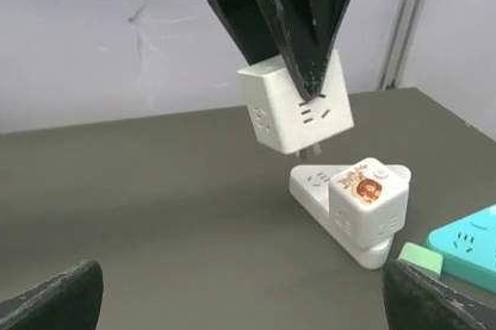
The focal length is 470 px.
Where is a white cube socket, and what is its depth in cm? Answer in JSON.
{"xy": [287, 124], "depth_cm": 33.8}
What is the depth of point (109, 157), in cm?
57.7
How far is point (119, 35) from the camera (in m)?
0.658
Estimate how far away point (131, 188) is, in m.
0.534
